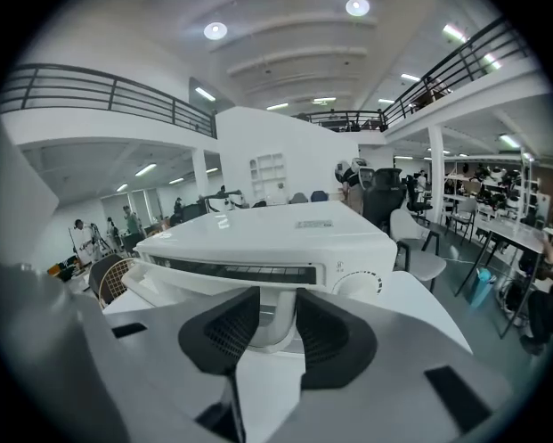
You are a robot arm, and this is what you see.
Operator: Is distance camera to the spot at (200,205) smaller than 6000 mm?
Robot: Yes.
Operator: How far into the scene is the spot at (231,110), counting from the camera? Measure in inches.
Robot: 124.8 in.
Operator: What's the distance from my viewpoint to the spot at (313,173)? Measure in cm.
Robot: 339.3 cm.
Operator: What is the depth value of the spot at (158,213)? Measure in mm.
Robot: 6023 mm.
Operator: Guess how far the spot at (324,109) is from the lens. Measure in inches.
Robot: 254.9 in.
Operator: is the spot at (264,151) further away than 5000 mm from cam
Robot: No.
